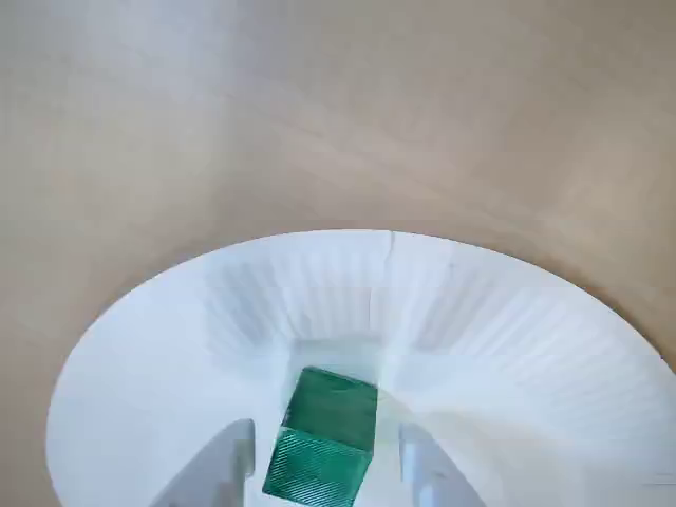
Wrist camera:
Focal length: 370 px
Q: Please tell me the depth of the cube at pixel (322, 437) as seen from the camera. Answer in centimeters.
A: about 8.7 centimeters
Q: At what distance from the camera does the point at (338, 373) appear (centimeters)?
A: about 10.5 centimeters
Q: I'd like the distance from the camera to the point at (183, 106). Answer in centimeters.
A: about 8.1 centimeters
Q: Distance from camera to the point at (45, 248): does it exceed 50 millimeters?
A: yes
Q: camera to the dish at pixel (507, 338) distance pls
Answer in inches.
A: about 3.7 inches
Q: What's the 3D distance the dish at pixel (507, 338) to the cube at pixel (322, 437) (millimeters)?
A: about 53 millimeters
